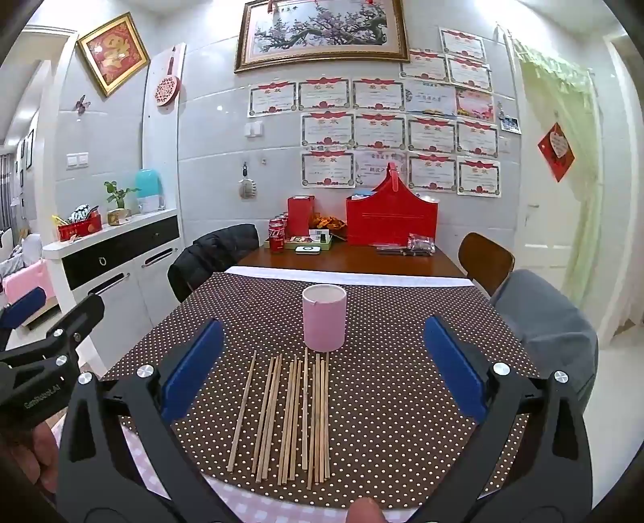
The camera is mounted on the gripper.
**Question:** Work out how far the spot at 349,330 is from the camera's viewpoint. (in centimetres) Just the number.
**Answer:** 50.5

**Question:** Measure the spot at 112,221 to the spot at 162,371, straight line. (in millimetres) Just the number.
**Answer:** 1366

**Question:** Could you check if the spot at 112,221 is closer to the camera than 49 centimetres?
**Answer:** No.

